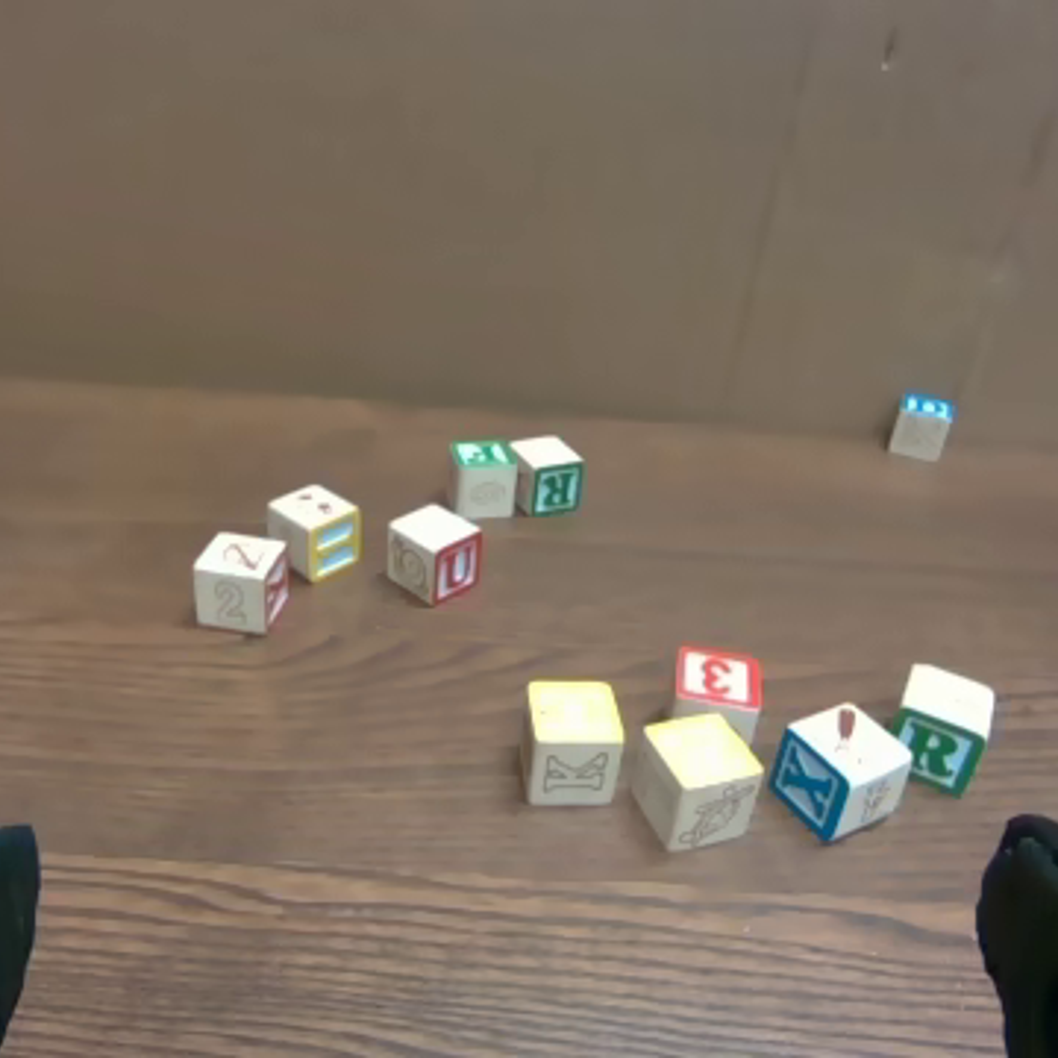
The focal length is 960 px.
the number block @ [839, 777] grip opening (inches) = 1.8
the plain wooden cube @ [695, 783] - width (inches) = 1.7
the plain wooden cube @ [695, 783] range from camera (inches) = 11.9
